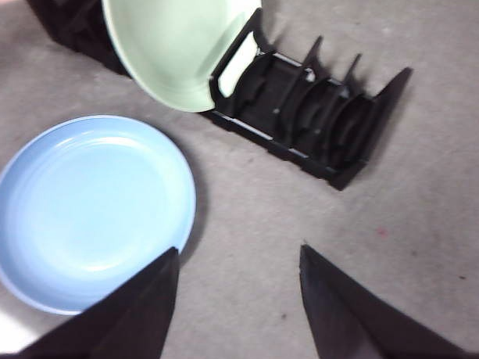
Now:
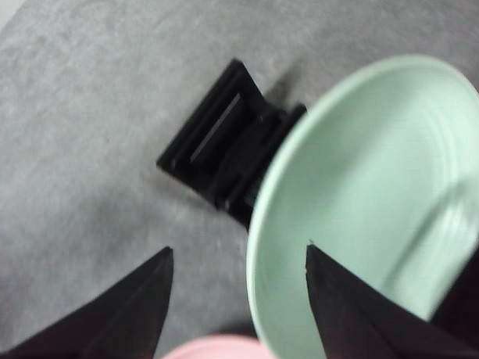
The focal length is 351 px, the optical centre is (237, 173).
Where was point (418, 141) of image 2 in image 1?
out of view
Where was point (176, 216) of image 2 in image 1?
[35, 59]
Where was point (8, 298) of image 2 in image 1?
out of view
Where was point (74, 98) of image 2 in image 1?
out of view
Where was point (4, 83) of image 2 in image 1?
out of view
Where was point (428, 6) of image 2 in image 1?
out of view
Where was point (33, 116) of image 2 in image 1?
out of view
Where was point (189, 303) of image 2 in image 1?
[52, 117]
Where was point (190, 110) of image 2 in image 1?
out of view
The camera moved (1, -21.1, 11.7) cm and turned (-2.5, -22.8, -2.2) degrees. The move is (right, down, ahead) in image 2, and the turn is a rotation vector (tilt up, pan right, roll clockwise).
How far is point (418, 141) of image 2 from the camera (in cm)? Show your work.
Match in image 1: out of view, so can't triangulate
Depth ≈ 23.9 cm
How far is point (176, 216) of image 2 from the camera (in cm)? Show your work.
Match in image 1: (35, 59)
Lens distortion: small
Without the rotation = (35, 59) rotated by (2.5, 22.8, 2.2) degrees = (196, 53)
Disparity in y = 53 - 216 = -163 px
Pixels from centre = 53 - 173 = -120 px
Depth = (focal length · move down - pixels from centre · move ahead) / disparity = (351 · (-21.1) - (-120) · 11.7) / (-163) = (-7406.1 - (-1404)) / (-163) = -6002.1 / (-163) = 36.8 cm
